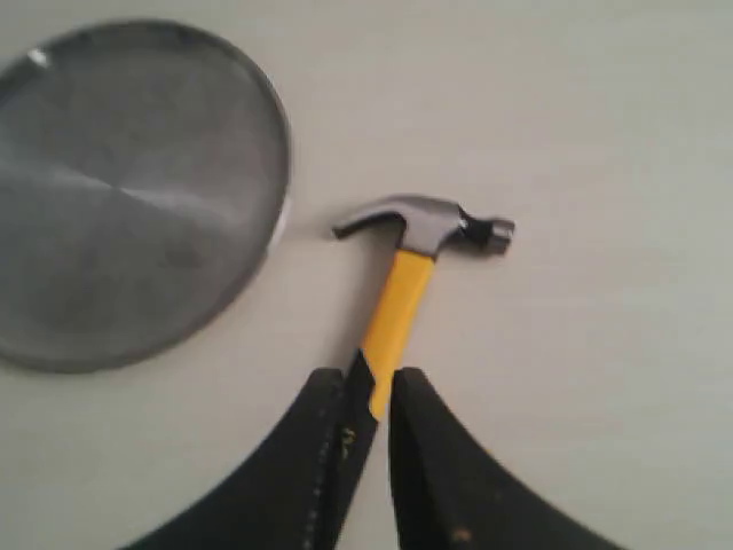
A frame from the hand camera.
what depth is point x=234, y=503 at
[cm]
7.0 cm or so.
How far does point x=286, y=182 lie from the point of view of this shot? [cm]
That's 38.5 cm.
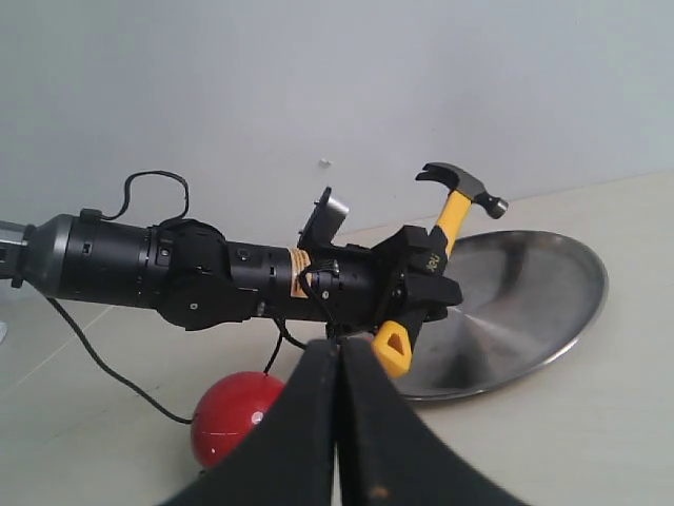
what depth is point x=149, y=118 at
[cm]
84.9 cm or so.
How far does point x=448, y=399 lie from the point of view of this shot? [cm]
That's 42.2 cm.
